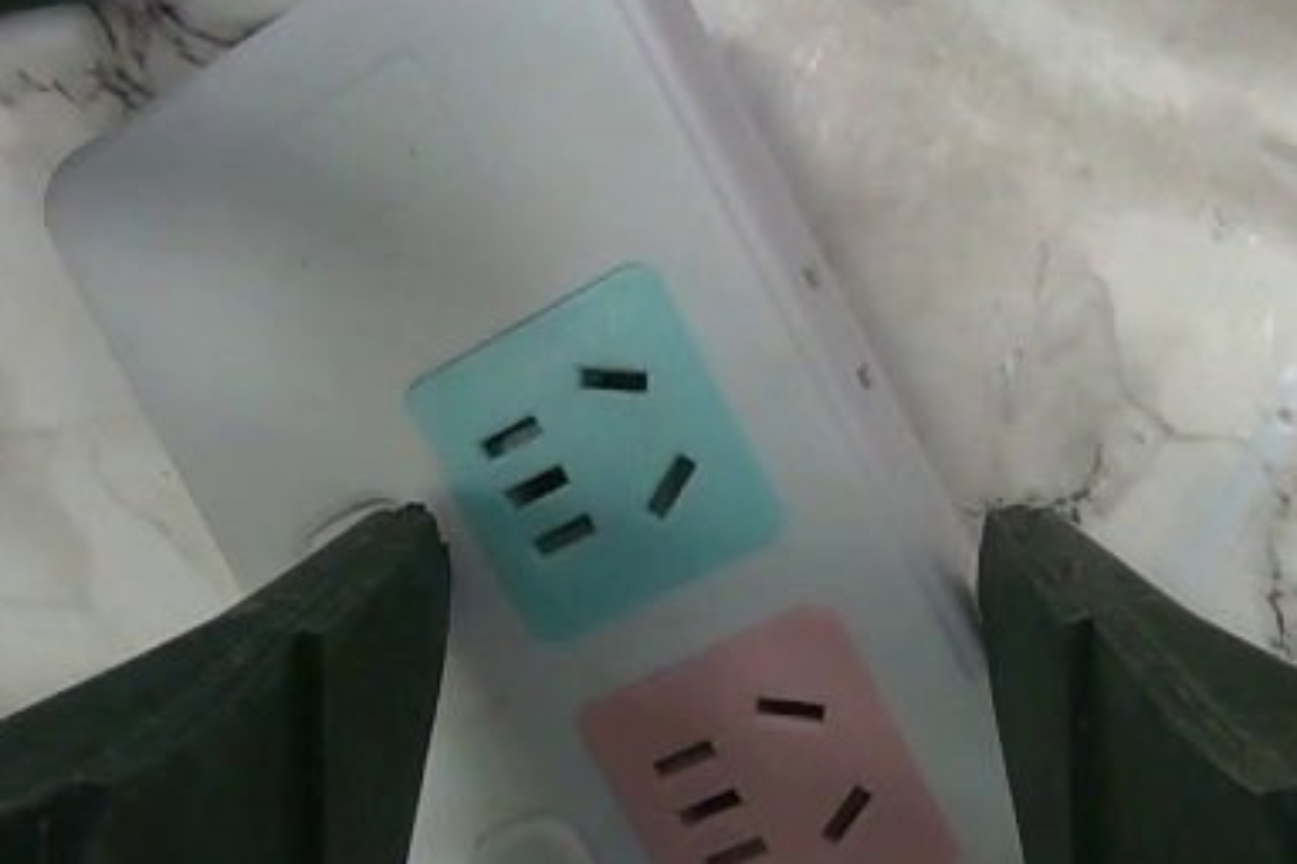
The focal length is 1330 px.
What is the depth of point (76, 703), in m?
0.092
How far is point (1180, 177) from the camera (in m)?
0.191
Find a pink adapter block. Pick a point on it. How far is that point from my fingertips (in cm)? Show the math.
Where the fingertips would meet: at (716, 546), depth ≈ 14.9 cm
Pink adapter block: at (756, 767), depth ≈ 14.1 cm
Forward = object depth - fingertip depth = 14.1 - 14.9 = -0.8 cm
Right of the fingertips ≈ 0.5 cm
Down from the fingertips ≈ 2.3 cm
Total distance = √(forward² + right² + down²) = √((-0.8)² + 0.5² + 2.3²) = 2.5 cm
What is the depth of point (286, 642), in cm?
10.3
